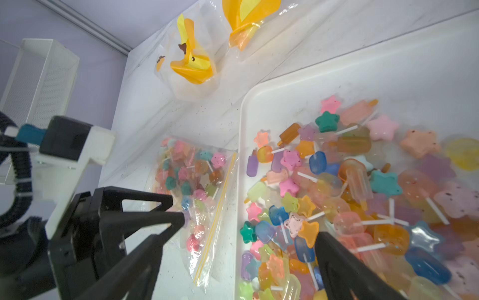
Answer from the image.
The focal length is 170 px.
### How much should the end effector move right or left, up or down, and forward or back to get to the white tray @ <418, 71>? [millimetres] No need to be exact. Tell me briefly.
170 millimetres right, 76 millimetres up and 109 millimetres forward, gripper frame.

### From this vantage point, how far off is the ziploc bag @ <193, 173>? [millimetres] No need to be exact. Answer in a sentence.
That's 289 millimetres.

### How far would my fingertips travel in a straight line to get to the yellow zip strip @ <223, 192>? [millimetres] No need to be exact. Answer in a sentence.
Distance is 165 millimetres.

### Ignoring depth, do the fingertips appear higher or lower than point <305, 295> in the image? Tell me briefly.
In the image, the fingertips appear higher than point <305, 295>.

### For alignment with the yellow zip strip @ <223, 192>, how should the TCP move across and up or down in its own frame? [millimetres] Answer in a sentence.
The sideways and vertical offset from the gripper's axis to the yellow zip strip @ <223, 192> is 20 millimetres left and 86 millimetres down.

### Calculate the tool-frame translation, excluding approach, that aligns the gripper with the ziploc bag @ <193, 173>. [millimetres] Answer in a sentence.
Aligning the claw with the ziploc bag @ <193, 173> in the end effector's frame takes 74 millimetres left and 80 millimetres down.

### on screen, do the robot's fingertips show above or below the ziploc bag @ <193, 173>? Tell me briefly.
The robot's fingertips appear below the ziploc bag @ <193, 173> in the shot.

